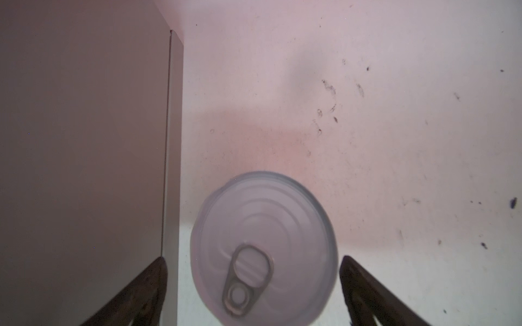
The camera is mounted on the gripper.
fingertip-to-round lid at pixel (263, 248) distance: 1.2 cm
